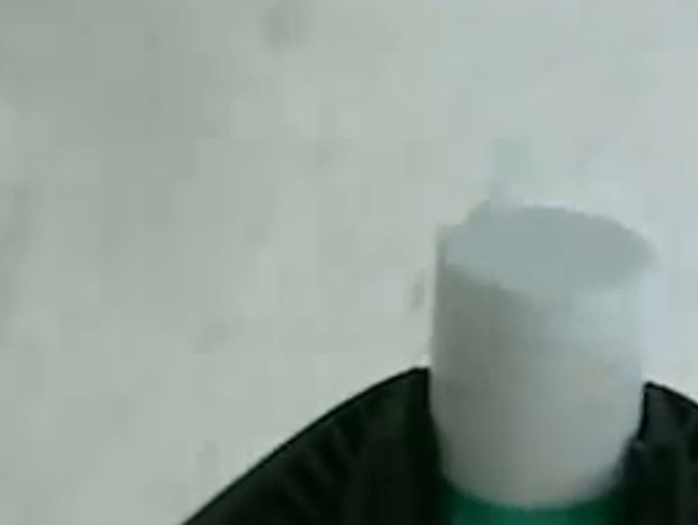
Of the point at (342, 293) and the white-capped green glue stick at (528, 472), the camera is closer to the white-capped green glue stick at (528, 472).
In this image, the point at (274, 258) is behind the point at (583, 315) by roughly 139 mm.
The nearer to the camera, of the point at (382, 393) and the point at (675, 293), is the point at (382, 393).
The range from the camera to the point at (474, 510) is 124 mm.
